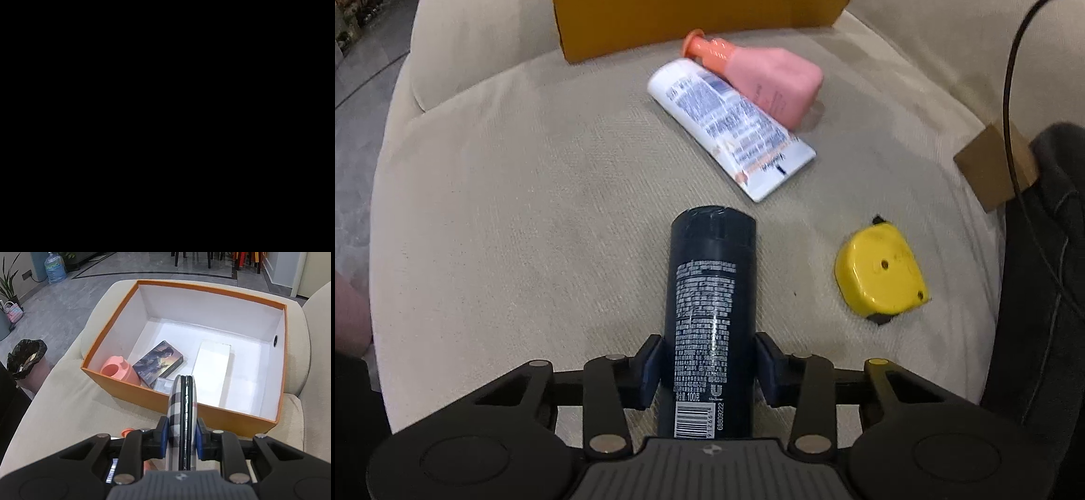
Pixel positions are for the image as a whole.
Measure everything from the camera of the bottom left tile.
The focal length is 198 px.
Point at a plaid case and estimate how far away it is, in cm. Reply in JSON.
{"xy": [179, 408], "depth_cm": 12.6}
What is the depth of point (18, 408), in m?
0.607
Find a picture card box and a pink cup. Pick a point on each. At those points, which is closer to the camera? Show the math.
Picture card box: at (160, 363), depth ~ 37.1 cm
Pink cup: at (118, 372), depth ~ 31.4 cm
Compare the depths: 31.4 < 37.1
Closer to the camera: pink cup
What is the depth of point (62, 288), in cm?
189.0
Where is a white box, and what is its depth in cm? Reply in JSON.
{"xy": [213, 363], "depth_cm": 35.4}
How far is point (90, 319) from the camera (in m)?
0.510
